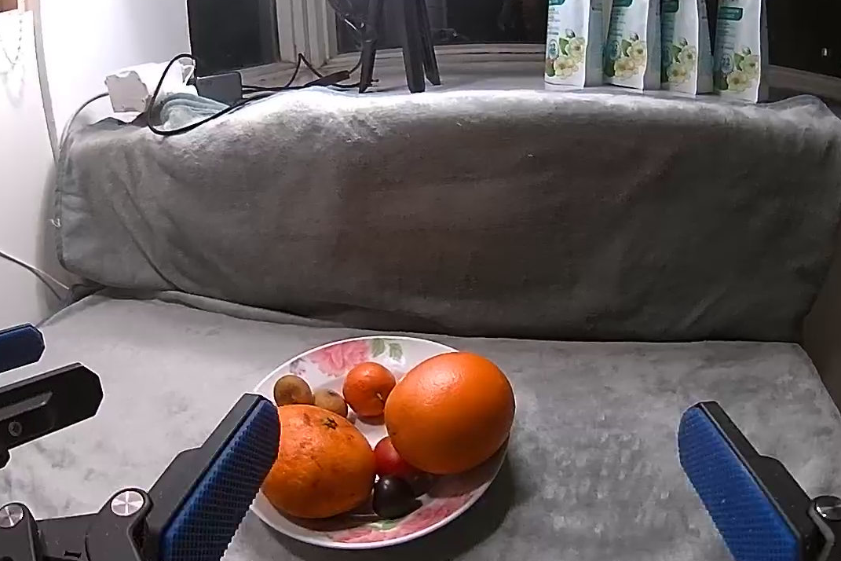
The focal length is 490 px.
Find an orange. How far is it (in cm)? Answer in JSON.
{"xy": [453, 408], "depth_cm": 23.1}
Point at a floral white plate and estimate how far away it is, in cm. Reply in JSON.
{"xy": [322, 365], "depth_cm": 34.0}
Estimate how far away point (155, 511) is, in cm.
6.3
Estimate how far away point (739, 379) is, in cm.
32.7
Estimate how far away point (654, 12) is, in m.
0.424
